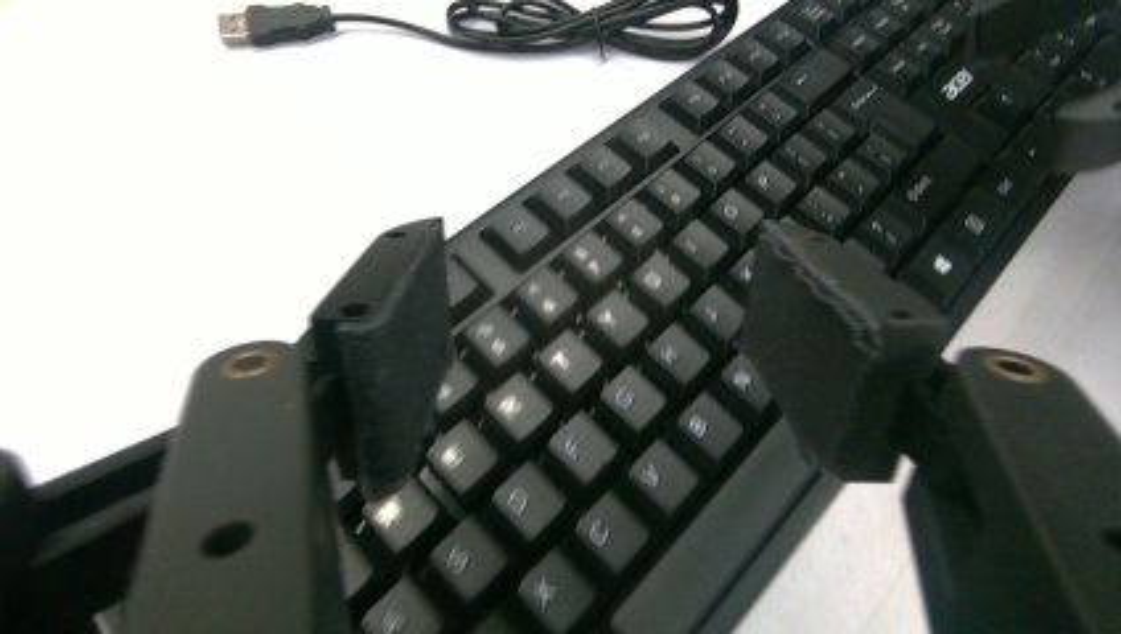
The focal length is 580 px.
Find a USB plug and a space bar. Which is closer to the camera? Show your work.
USB plug: pixel (270, 25), depth ≈ 23.3 cm
Space bar: pixel (707, 561), depth ≈ 13.7 cm
Comparison: 13.7 < 23.3
Closer: space bar
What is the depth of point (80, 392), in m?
0.163
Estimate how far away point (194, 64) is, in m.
0.228
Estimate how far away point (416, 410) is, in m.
0.094
